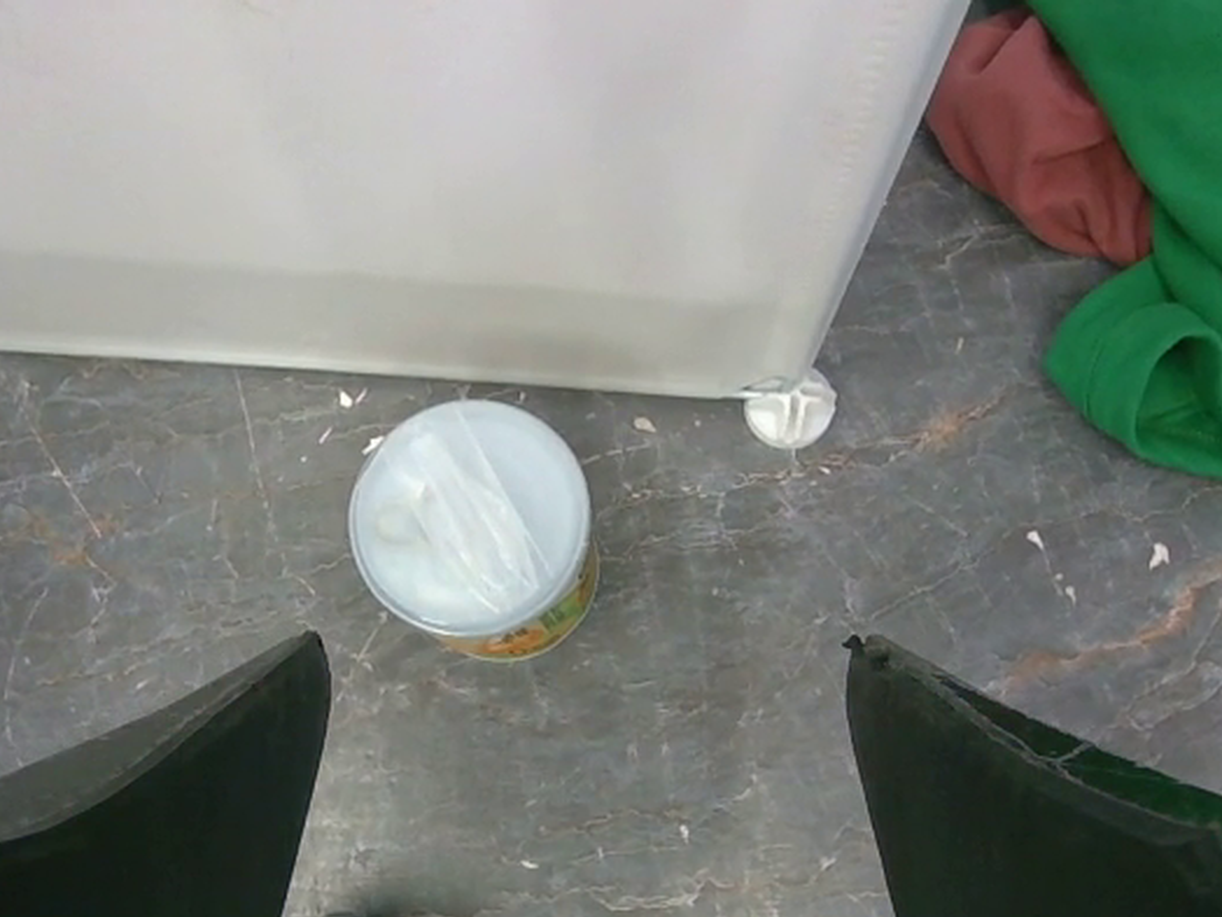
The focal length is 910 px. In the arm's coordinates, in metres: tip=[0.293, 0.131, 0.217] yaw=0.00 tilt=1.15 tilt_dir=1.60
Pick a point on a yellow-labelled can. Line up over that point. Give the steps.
Yellow-labelled can: at (472, 526)
Going straight down, the gripper lands at: (623, 742)
Gap right in the image ≈ -0.043 m
Gap up in the image ≈ 0.060 m
Image right, in the arm's axes = (cos(yaw), sin(yaw)) = (cos(0.00), sin(0.00)) = (1.000, 0.000)
Image up, in the arm's axes = (-sin(yaw), cos(yaw)) = (0.000, 1.000)
Move = gap right * image right + gap up * image up = -0.043 * (1.000, 0.000) + 0.060 * (0.000, 1.000) = (-0.043, 0.060) m
Target = tip + move = (0.293, 0.131) + (-0.043, 0.060) = (0.250, 0.191) m
Distance to move = sqrt((-0.043)^2 + 0.060^2) = 0.074 m
Lined up to begin with (within 0.02 m)? 0.074 >= 0.02, so no
